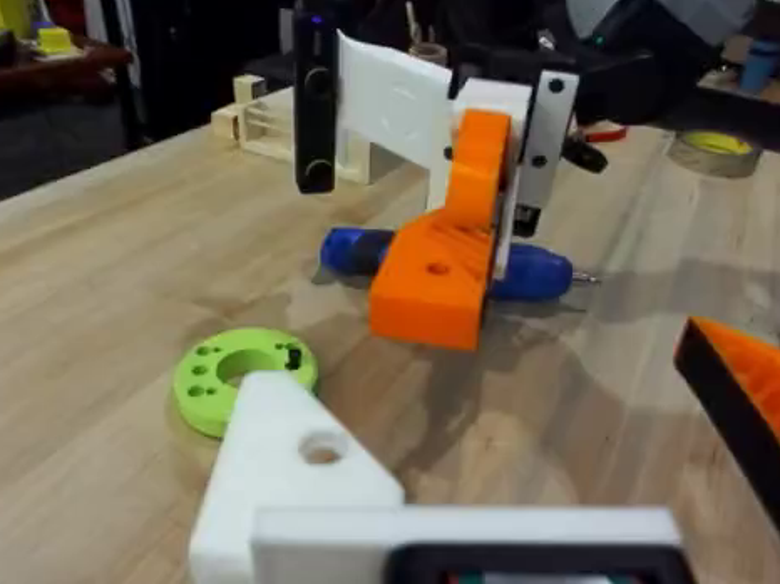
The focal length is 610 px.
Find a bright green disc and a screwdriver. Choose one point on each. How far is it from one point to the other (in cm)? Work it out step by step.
Bright green disc: pixel (243, 350), depth ~ 40.1 cm
Screwdriver: pixel (541, 275), depth ~ 47.4 cm
Gap in the image plane ~ 21.9 cm
Depth gap = 47.4 - 40.1 = 7.3 cm
Total distance = sqrt(gap in the image plane**2 + depth gap**2) = sqrt(21.9**2 + 7.3**2) = 23.1 cm
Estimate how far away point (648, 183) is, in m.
0.725
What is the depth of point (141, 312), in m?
0.461
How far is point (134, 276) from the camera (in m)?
0.500
